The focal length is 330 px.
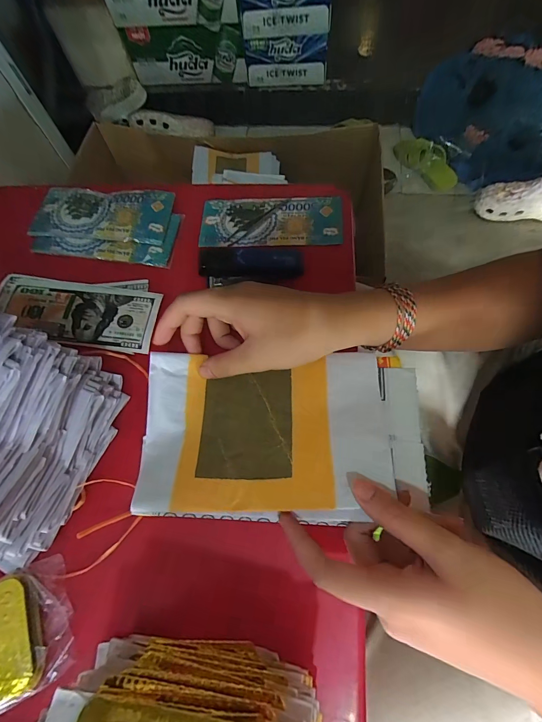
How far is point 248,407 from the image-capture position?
269 millimetres

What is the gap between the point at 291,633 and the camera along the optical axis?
22.0cm

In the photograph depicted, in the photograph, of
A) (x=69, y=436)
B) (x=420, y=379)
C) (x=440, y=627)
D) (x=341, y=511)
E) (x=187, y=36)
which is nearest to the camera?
(x=440, y=627)

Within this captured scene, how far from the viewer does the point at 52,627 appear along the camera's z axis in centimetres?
22.7

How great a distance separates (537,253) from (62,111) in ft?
5.427

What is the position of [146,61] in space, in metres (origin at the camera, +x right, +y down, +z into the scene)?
(-0.379, -0.911, 1.015)

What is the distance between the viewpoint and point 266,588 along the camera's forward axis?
23.1 cm

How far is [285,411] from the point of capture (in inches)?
10.39

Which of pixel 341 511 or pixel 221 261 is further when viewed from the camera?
pixel 221 261

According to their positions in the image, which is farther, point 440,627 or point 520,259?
point 520,259

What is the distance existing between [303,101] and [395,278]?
64.4 cm

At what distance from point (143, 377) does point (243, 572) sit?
175mm

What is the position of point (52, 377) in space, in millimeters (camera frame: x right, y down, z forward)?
(-151, 11, 230)

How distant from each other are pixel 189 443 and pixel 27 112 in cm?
81.0

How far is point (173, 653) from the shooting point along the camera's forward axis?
20.0cm

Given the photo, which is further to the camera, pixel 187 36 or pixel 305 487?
pixel 187 36

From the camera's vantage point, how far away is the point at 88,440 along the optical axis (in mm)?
267

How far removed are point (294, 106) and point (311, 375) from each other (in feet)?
3.788

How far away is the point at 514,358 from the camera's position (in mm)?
344

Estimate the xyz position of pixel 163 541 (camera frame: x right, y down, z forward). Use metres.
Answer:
(-0.079, 0.133, 0.245)

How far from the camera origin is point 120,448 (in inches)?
10.76

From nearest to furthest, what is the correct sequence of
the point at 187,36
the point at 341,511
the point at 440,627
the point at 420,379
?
the point at 440,627
the point at 341,511
the point at 420,379
the point at 187,36

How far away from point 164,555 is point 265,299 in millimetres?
200
